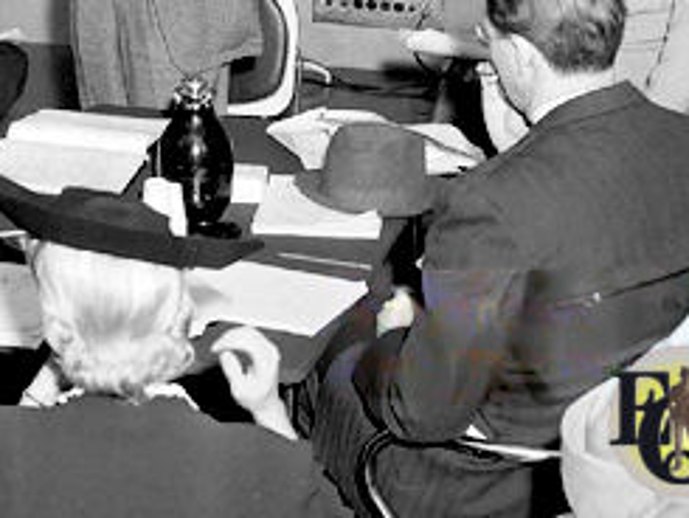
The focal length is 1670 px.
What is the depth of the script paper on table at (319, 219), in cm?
314.8
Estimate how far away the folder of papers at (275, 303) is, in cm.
283.0
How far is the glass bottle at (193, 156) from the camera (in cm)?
323.2
